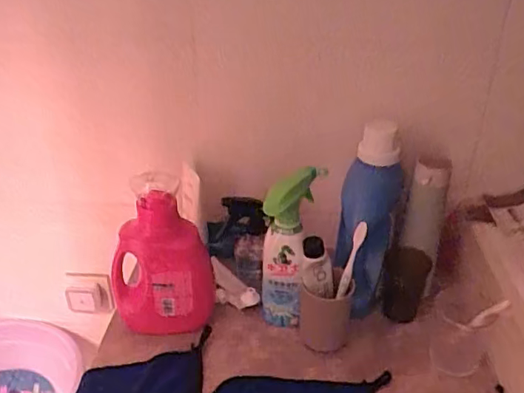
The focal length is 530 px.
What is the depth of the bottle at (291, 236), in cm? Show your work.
Opposite edges: (304, 166), (273, 325)
Physical size across the line of sight ≈ 23.3 cm
Apparent size = √((304 - 273)² + (325 - 166)²) = 162 px
Depth = focal length × physical size / apparent size = 530 × 23.3 / 162 = 76.2 cm
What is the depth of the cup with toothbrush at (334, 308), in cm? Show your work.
Opposite edges: (361, 221), (334, 350)
Physical size across the line of sight ≈ 18.3 cm
Apparent size = √((361 - 334)² + (350 - 221)²) = 132 px
Depth = focal length × physical size / apparent size = 530 × 18.3 / 132 = 73.5 cm
